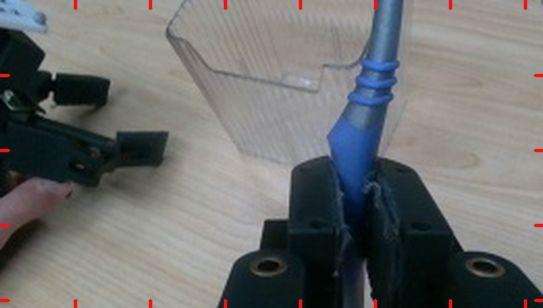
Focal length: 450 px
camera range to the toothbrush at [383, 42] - 0.090 metres
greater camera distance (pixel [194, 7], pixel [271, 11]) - pixel [271, 11]
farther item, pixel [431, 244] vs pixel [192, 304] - pixel [192, 304]
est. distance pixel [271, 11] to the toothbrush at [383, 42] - 0.228 metres
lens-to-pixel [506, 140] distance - 0.273 metres
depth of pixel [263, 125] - 0.272 metres
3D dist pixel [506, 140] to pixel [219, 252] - 0.192 metres
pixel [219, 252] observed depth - 0.278 metres
